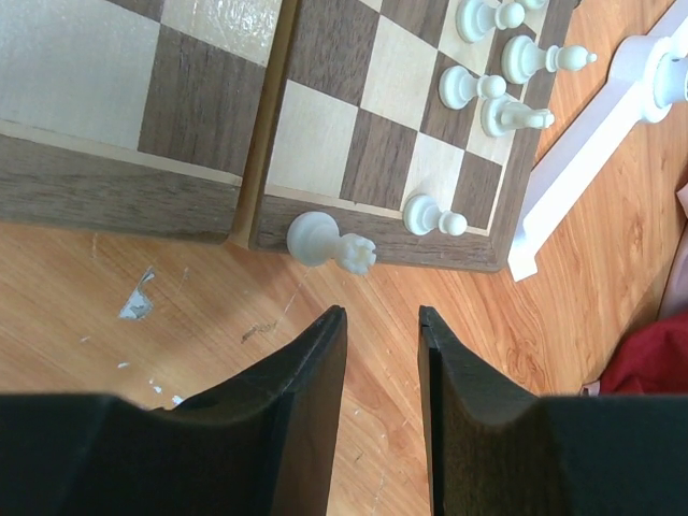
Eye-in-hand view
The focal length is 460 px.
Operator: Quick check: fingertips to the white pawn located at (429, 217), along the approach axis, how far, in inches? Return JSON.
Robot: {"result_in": 1.7}
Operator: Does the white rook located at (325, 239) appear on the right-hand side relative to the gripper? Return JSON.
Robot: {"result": false}
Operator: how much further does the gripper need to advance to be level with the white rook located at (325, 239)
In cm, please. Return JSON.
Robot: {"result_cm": 1.5}
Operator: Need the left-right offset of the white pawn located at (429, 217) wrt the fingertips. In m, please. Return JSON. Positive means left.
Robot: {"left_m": -0.017}
